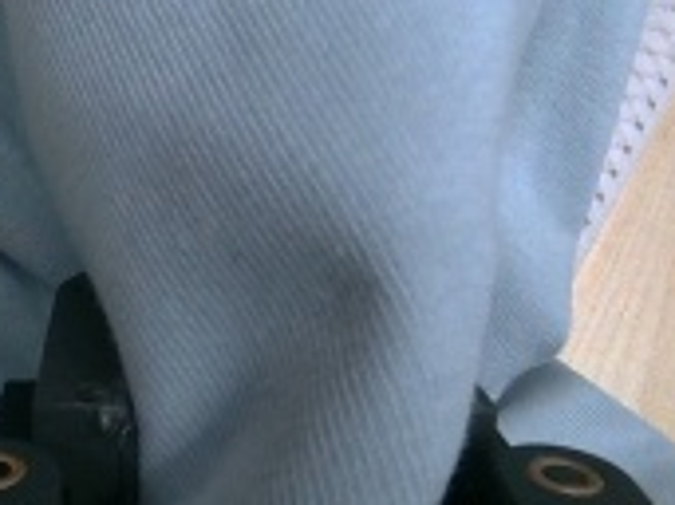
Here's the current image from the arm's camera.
Pixel <120, 376> lies at roughly 81 millimetres from the camera.
The photo places the garment at pixel <262, 108> at a depth of 74 millimetres.
Pixel <609, 262> appears at a camera distance of 181 millimetres.
Looking through the camera, pixel <448, 266> is about 75 millimetres away.
Between pixel <661, 254> and pixel <286, 357>, the one more in the foreground is pixel <286, 357>.
Measured from the camera, pixel <33, 400> is 76 millimetres away.
The distance separating the garment at pixel <262, 108> and pixel <661, 254> is roughly 132 millimetres.
Seen from the camera, pixel <301, 416> lies at a depth of 73 millimetres.
